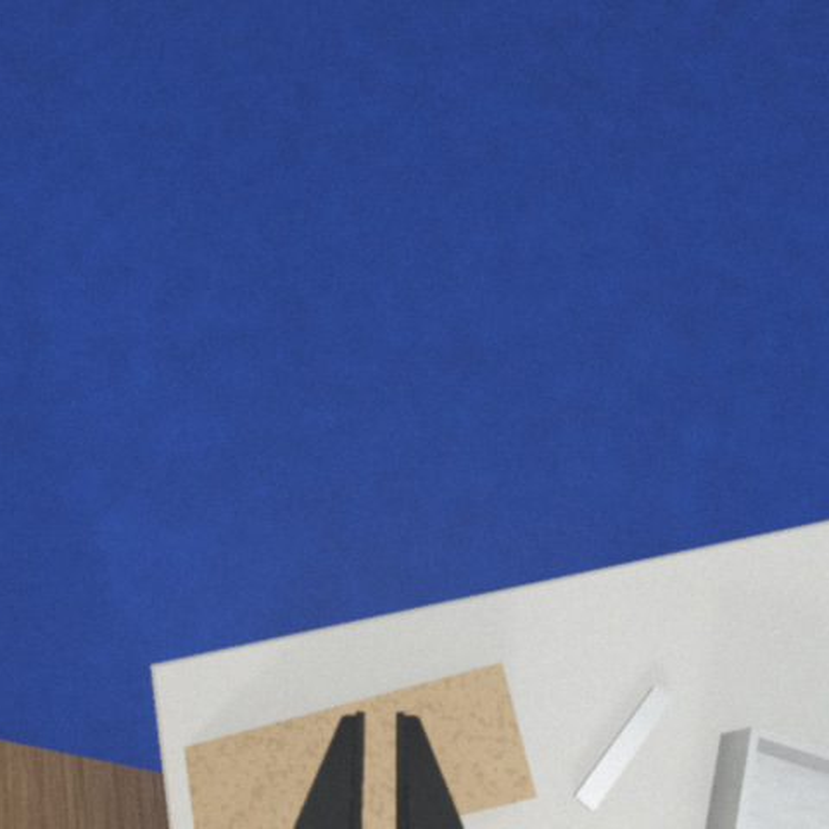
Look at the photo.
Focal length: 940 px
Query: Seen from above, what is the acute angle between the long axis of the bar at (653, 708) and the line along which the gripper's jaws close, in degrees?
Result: 50°
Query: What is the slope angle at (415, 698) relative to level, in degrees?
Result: 20°
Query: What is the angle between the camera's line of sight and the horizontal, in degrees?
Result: 67°
